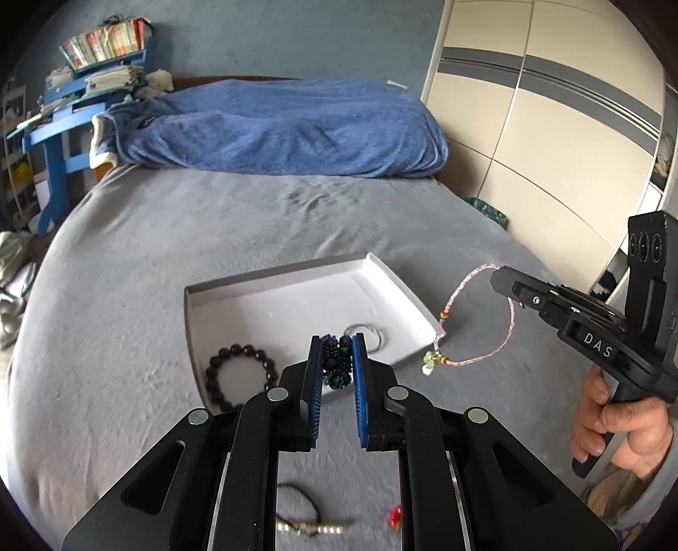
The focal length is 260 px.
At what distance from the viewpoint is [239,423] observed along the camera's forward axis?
0.06 metres

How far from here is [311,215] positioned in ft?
1.86

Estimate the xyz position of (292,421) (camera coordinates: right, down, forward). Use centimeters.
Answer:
(-1.3, 4.0, 6.6)

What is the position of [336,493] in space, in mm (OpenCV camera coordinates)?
(-3, 194, 180)

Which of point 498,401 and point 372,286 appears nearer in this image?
point 498,401

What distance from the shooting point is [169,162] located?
670 mm

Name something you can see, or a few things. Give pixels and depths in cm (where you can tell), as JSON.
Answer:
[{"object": "dark bead bracelet", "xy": [240, 377]}, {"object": "red bead", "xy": [395, 515]}, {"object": "white box", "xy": [297, 271], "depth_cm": 37.6}, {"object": "blue beaded bracelet", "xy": [337, 360]}, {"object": "silver ring", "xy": [367, 335]}, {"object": "grey bed", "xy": [127, 263], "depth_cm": 33.9}]

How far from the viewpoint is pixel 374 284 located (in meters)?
0.42

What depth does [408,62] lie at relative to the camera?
1.38m

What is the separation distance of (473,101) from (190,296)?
184.3 centimetres

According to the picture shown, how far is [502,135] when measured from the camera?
1.13 m

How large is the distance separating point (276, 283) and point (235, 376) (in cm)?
15.1

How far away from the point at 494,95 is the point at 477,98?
0.14 m

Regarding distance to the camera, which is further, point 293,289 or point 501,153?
point 501,153

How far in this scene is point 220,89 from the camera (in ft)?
2.60

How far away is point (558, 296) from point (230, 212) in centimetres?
56.9

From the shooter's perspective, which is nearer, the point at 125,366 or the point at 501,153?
the point at 125,366

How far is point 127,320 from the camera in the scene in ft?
0.86
